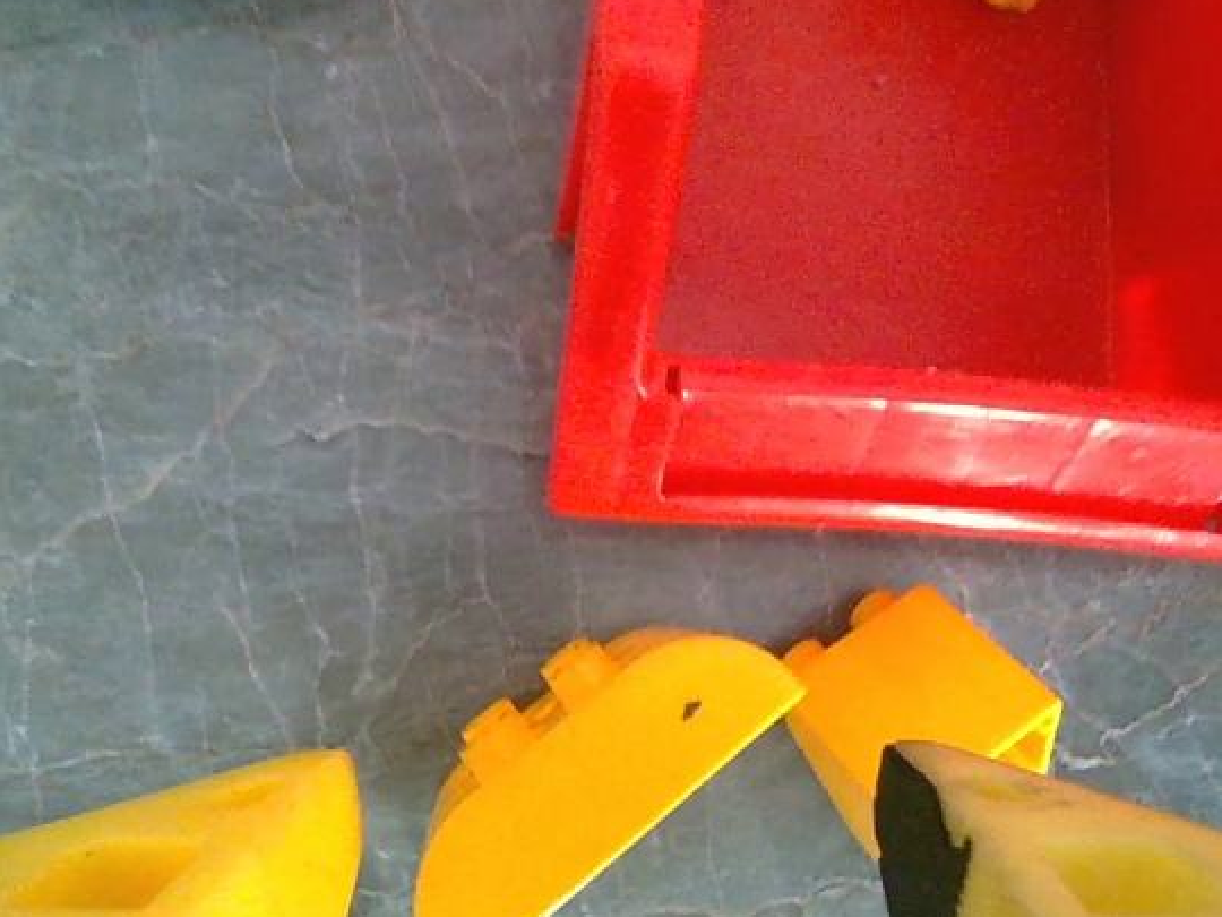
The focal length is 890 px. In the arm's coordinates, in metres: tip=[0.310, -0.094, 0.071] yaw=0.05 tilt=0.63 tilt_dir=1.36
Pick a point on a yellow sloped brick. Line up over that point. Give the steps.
Yellow sloped brick: at (578, 834)
Going straight down, the gripper lands at: (575, 748)
Gap right in the picture ≈ 0.000 m
Gap up in the picture ≈ -0.011 m
Picture right, in the arm's axes = (cos(yaw), sin(yaw)) = (cos(0.05), sin(0.05)) = (0.999, 0.050)
Picture up, in the arm's axes = (-sin(yaw), cos(yaw)) = (-0.050, 0.999)
Move = gap right × picture right + gap up × picture up = 0.000 × (0.999, 0.050) + (-0.011) × (-0.050, 0.999) = (0.001, -0.011) m
Goal = tip + move = (0.310, -0.094) + (0.001, -0.011) = (0.311, -0.105) m
Length of the move = √(0.001² + (-0.011)²) = 0.011 m
Lined up before moving (within 0.02 m)? 0.011 < 0.02, so yes
